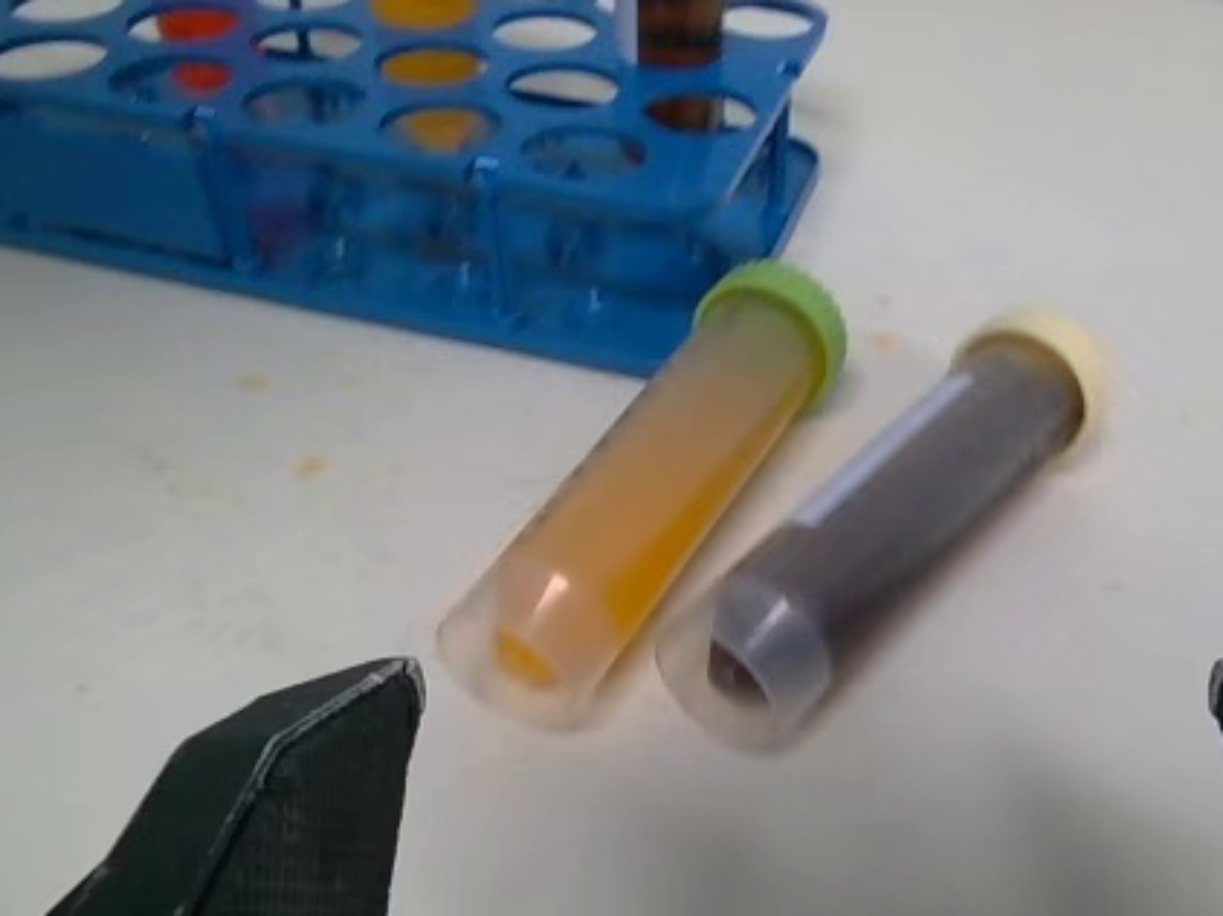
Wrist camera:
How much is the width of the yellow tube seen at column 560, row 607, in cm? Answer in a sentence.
The yellow tube seen at column 560, row 607 has a width of 2.8 cm.
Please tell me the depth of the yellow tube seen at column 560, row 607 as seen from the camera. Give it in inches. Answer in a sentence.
Relative to the camera, the yellow tube seen at column 560, row 607 sits at a depth of 7.8 in.
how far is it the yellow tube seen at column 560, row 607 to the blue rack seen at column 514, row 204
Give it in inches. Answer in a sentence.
As the crow flies, the yellow tube seen at column 560, row 607 to the blue rack seen at column 514, row 204 is 4.8 in.
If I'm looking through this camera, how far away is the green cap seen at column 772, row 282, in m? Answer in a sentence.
From the lens, the green cap seen at column 772, row 282 is about 0.248 m away.
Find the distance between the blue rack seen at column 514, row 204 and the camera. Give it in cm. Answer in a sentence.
The range from the camera to the blue rack seen at column 514, row 204 is 26.9 cm.
